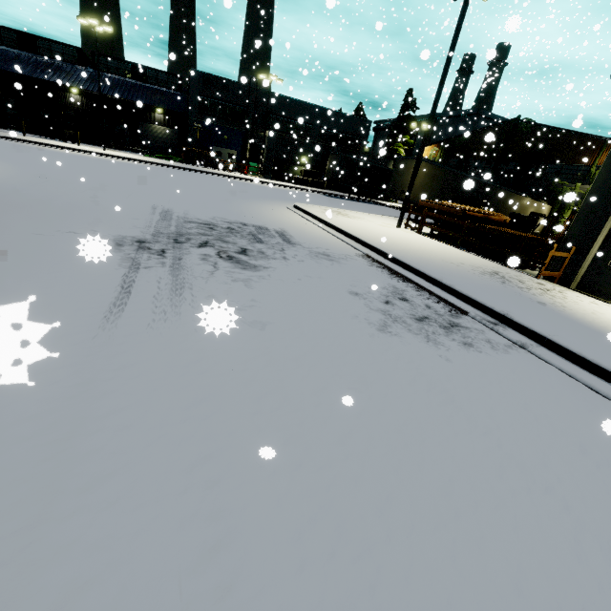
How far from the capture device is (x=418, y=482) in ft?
8.26

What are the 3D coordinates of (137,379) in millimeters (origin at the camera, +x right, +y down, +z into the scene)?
(-1642, 725, 2994)

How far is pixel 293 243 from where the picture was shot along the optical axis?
31.3 ft

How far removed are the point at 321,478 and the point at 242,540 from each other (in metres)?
0.72

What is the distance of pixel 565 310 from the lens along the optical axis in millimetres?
7234

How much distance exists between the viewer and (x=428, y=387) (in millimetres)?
3781

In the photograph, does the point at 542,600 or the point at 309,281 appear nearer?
the point at 542,600

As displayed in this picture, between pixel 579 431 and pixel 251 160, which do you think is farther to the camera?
pixel 251 160

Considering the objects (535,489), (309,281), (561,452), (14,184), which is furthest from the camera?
(14,184)

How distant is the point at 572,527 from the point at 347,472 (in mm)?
1792

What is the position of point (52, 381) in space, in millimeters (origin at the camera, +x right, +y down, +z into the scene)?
(-2296, 690, 2777)

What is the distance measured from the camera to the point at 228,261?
6.86m

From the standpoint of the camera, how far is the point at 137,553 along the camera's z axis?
1747 millimetres

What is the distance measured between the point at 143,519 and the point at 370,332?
3694mm

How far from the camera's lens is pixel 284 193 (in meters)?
25.9

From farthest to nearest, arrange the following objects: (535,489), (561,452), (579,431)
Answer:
1. (579,431)
2. (561,452)
3. (535,489)

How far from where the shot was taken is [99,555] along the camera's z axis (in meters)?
1.72

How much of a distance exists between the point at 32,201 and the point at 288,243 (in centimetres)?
713

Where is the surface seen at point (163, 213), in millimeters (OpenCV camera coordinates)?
(-4713, -3063, 10156)

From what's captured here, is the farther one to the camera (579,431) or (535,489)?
(579,431)

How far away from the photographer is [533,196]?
91.1 feet

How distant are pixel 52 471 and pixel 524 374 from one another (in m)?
5.52

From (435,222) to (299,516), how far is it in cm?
1653
